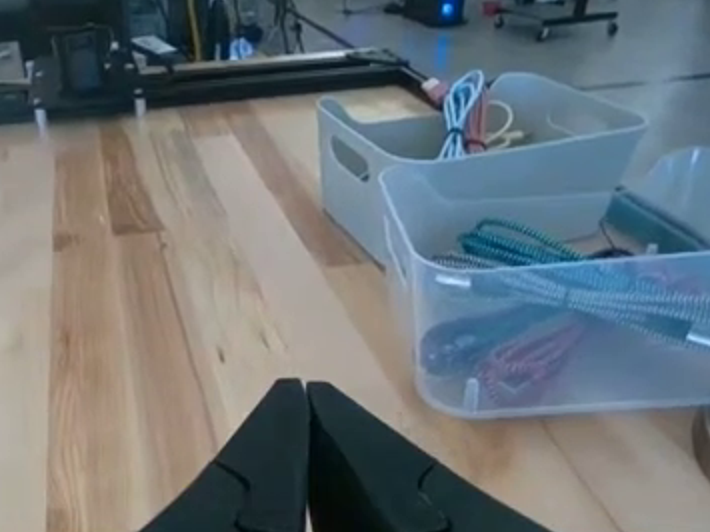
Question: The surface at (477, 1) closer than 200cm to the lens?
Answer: No

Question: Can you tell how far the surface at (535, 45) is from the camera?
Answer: 416cm

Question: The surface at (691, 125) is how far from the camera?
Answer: 309cm

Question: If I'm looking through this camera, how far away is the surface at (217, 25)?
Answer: 158cm

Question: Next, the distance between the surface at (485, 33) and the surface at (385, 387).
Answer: 433cm

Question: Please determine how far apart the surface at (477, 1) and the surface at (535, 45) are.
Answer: 67cm

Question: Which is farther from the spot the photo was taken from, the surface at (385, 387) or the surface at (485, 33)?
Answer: The surface at (485, 33)

